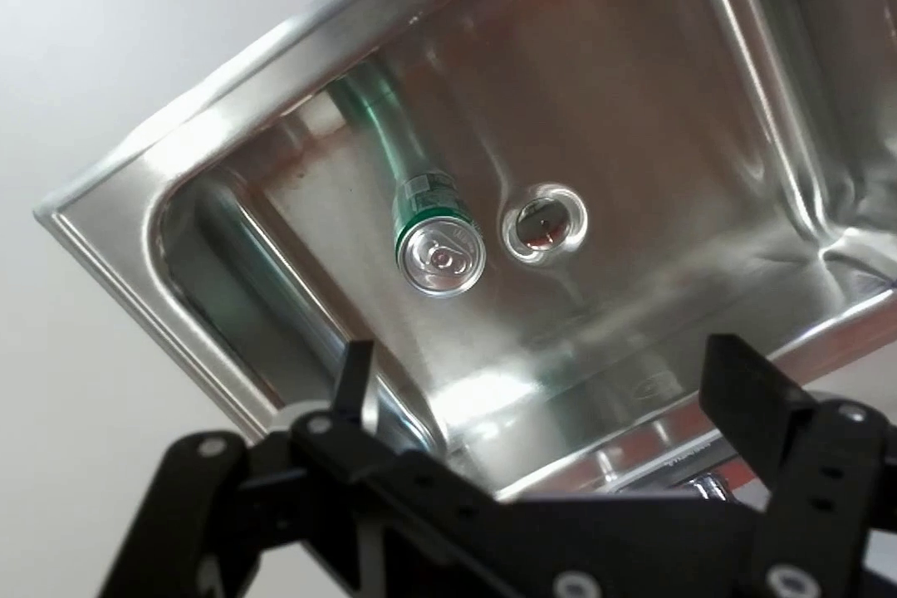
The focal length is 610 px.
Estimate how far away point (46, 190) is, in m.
0.348
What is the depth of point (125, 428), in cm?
41.7
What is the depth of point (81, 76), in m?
0.323
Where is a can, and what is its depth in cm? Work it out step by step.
Location: (439, 247)
Endpoints: (396, 255), (471, 217)
Size in the image = sqrt((471 - 396)**2 + (255 - 217)**2) = 84 px
Real size ~ 5.0 cm
Depth = focal length * real size / size in the image = 610 * 5.0 / 84 = 36.3 cm
